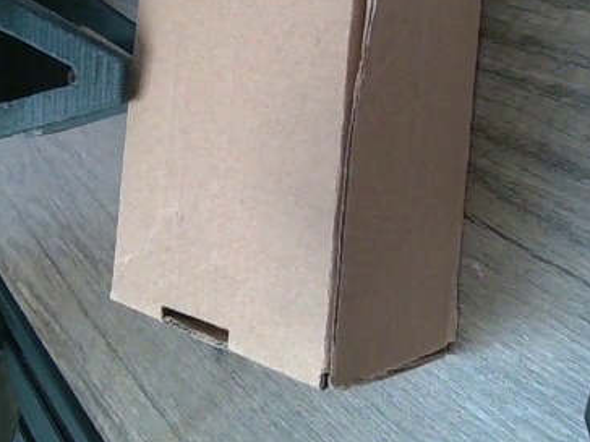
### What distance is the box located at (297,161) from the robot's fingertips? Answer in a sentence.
The fingertips are 59 mm from the box located at (297,161).

